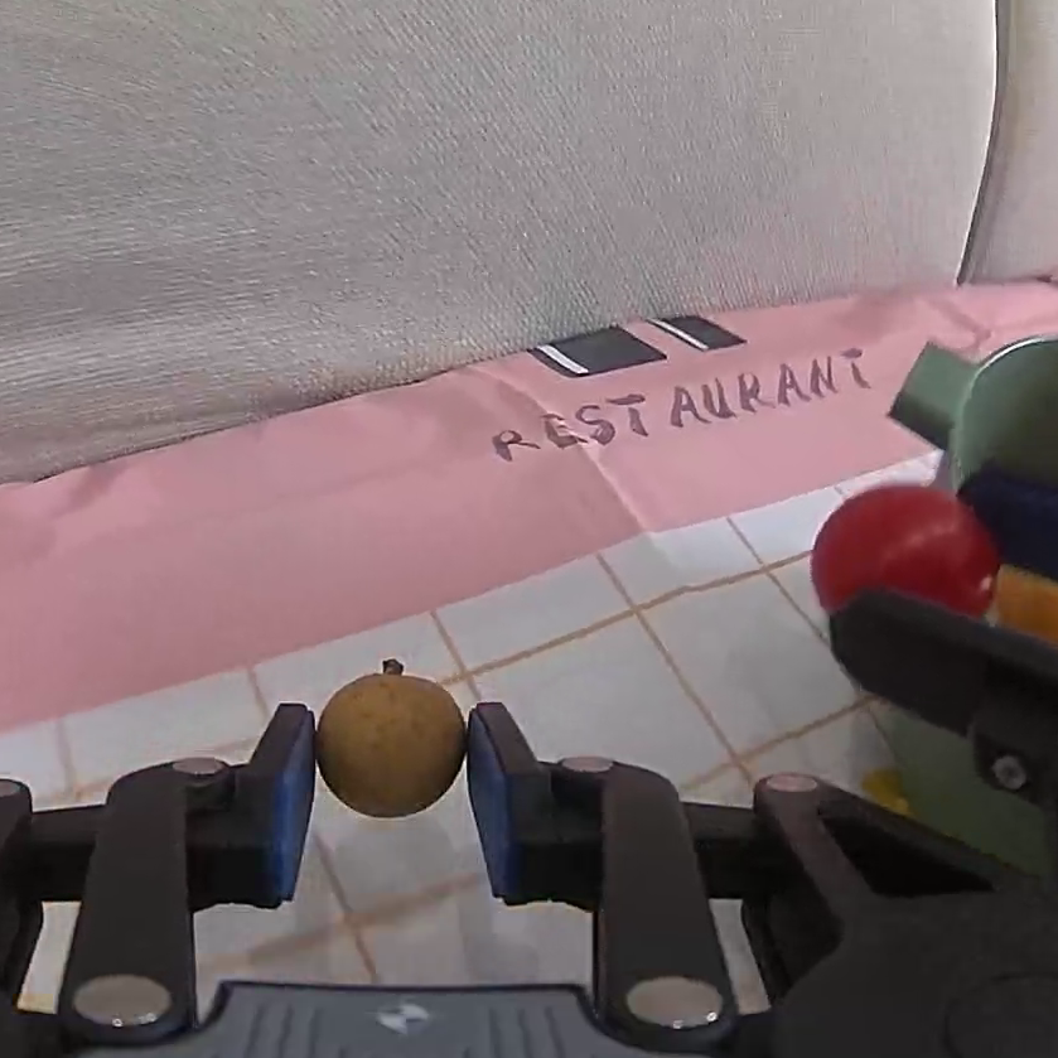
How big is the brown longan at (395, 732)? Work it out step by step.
Real size ≈ 2.4 cm
Edges: (352, 810), (426, 679)
Apparent size = √((426 − 352)² + (810 − 679)²) = 150 px
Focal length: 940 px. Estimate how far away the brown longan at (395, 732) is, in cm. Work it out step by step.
Depth = focal length × real size / apparent size = 940 × 2.4 / 150 = 15.0 cm
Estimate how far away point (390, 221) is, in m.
0.301
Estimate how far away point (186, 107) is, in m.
0.257
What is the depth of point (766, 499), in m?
0.270
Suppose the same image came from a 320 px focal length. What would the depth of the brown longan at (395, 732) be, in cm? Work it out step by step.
Depth = focal length × real size / apparent size = 320 × 2.4 / 150 = 5.1 cm
